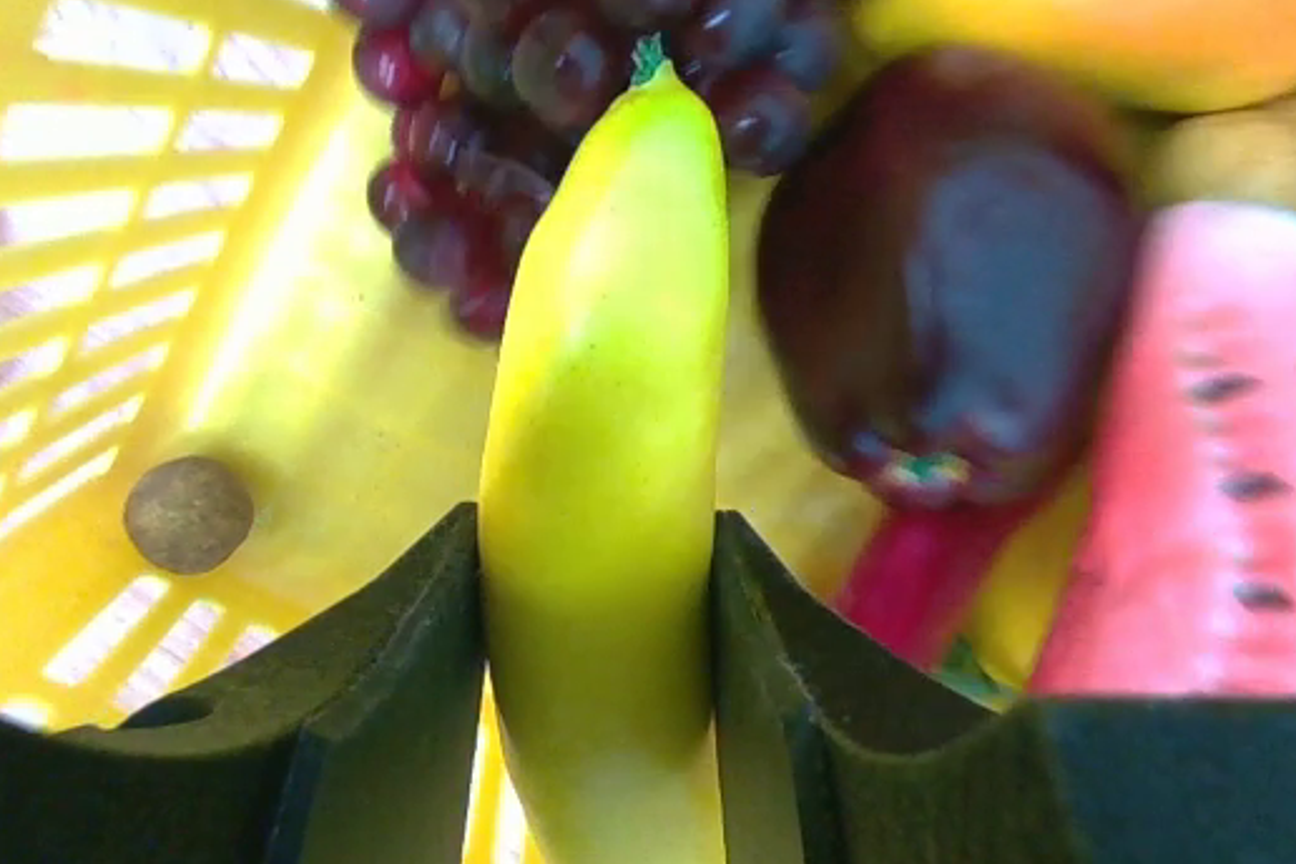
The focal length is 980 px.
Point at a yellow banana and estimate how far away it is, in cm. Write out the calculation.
Location: (596, 488)
Opposite edges: (481, 536), (712, 534)
Apparent size = sqrt((712 - 481)^2 + (536 - 534)^2) = 231 px
Real size ≈ 2.7 cm
Distance = focal length * real size / apparent size = 980 * 2.7 / 231 = 11.5 cm
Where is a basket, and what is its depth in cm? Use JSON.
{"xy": [124, 267], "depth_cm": 17.2}
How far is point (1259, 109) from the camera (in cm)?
20.0
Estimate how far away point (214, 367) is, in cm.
23.0
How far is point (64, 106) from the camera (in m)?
0.13
